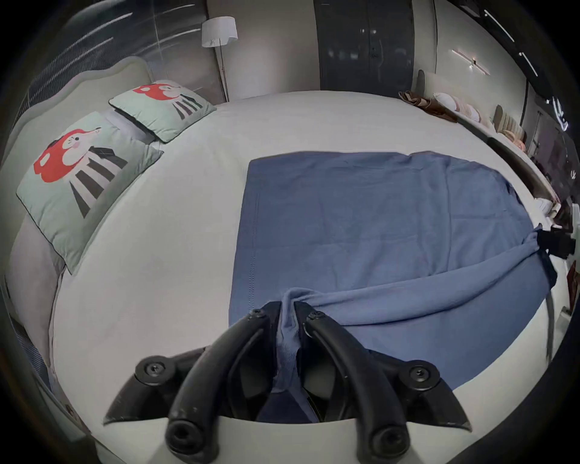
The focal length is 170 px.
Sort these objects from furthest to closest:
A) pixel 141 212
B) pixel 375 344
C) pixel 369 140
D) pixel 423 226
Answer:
pixel 369 140
pixel 141 212
pixel 423 226
pixel 375 344

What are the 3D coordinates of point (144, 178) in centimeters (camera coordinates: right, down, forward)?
(-37.5, -13.6, 32.2)

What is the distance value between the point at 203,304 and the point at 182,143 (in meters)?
0.526

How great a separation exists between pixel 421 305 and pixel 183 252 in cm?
24.6

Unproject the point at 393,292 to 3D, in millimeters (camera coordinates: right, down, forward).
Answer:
(86, 51, 122)

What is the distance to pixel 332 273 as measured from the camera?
5.63 inches

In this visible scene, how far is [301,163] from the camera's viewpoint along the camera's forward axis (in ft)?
0.801

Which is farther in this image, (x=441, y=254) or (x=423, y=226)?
(x=423, y=226)

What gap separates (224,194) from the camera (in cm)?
22.5

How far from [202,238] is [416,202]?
10.52 inches

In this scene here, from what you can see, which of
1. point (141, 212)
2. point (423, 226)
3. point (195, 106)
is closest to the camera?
point (423, 226)

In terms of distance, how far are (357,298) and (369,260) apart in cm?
3.8

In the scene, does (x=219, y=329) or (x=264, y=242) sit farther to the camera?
(x=264, y=242)

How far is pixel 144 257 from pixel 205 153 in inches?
10.33

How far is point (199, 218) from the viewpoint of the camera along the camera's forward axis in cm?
20.2

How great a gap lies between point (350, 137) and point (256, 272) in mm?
318

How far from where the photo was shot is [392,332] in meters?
0.107

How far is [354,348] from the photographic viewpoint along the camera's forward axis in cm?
5.9

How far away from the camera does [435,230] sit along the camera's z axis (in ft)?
0.504

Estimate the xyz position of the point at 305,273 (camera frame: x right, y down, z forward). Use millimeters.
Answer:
(13, 36, 145)

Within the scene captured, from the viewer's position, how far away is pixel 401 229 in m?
0.162

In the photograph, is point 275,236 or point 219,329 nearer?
point 219,329

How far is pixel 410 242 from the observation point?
151mm
